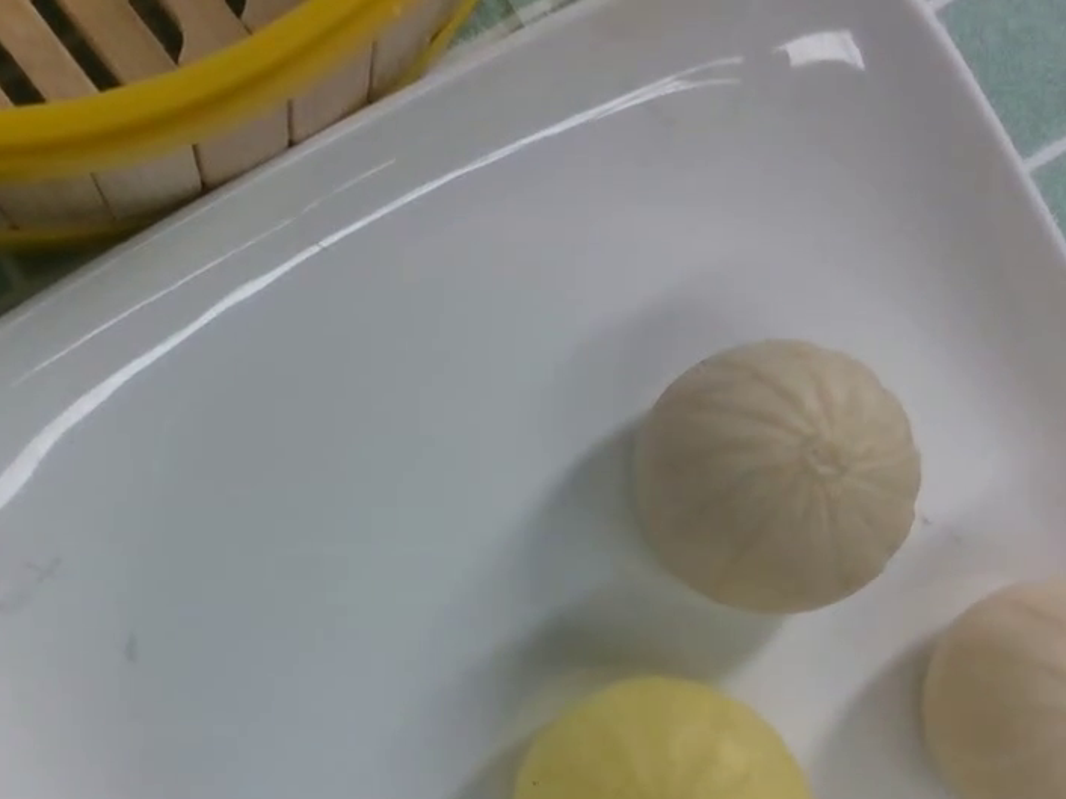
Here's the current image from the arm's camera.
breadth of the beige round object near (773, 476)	50 mm
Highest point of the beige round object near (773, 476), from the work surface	53 mm
